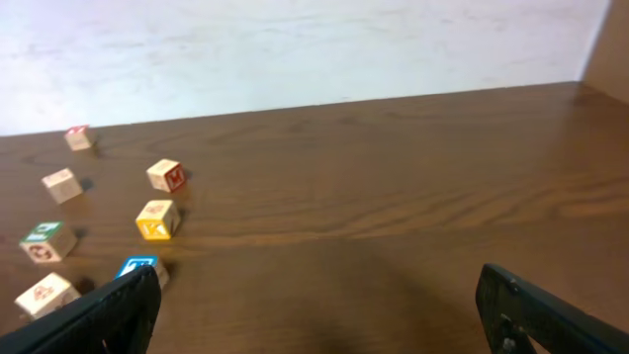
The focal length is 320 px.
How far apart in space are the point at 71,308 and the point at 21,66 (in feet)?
2.19

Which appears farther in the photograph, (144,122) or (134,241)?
(144,122)

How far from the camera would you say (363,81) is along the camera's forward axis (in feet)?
1.87

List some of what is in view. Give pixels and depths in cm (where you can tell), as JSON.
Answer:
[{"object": "yellow cube", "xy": [155, 219], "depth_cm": 32.9}, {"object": "blue-faced block", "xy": [141, 261]}, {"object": "pale cream block", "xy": [44, 295], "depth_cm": 26.1}]

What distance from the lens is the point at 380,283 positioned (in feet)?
0.92

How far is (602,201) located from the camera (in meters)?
0.34

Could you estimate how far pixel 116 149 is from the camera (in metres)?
0.52

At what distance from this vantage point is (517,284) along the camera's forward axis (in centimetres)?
7.9

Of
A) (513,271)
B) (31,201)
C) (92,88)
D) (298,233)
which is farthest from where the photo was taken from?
(92,88)

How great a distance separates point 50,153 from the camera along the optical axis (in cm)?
52.3

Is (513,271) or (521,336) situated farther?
(513,271)

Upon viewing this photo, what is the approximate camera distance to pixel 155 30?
0.50 metres

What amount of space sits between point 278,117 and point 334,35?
6.53 inches

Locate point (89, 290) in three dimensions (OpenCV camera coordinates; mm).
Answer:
(-211, 106, 297)

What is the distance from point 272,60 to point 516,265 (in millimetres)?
450

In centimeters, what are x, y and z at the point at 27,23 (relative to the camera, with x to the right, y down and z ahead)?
(-44.6, -23.9, 49.1)

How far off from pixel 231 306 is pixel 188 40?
43.1 centimetres

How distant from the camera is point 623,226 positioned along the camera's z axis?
12.25 inches
